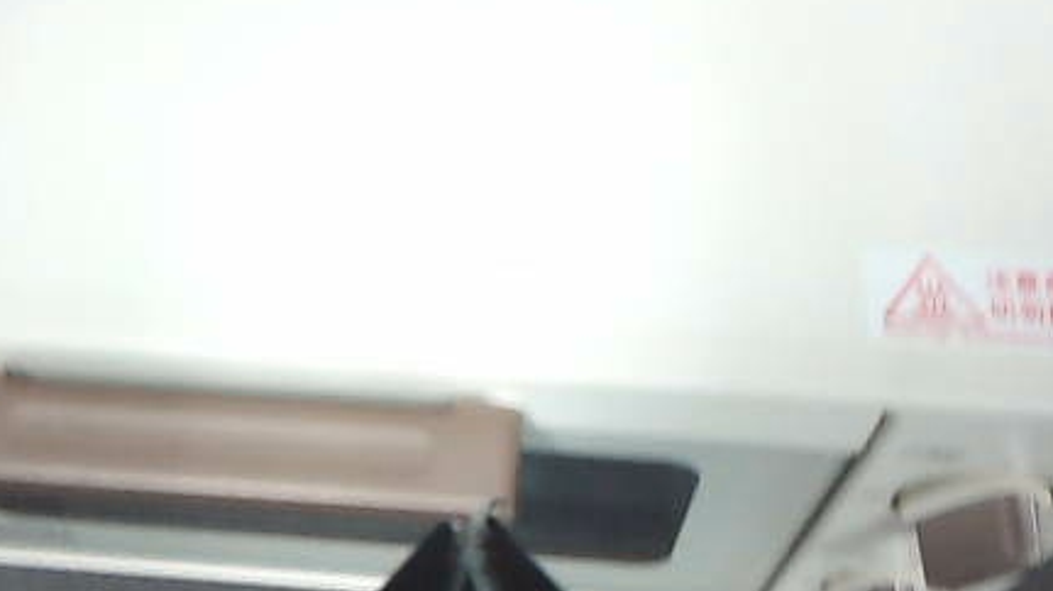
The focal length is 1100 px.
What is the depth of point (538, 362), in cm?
23.8
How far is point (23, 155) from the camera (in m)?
0.266
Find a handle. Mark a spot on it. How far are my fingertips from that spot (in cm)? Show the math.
Where the fingertips would meet: at (475, 545), depth ≈ 13.4 cm
Handle: at (8, 433), depth ≈ 24.6 cm
Ahead = object depth − fingertip depth = 24.6 − 13.4 = 11.2 cm
Right of the fingertips ≈ -10.4 cm
Down from the fingertips ≈ -0.4 cm
Total distance = √(ahead² + right² + down²) = √(11.2² + (-10.4)² + (-0.4)²) = 15.3 cm
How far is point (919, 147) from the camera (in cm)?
26.1
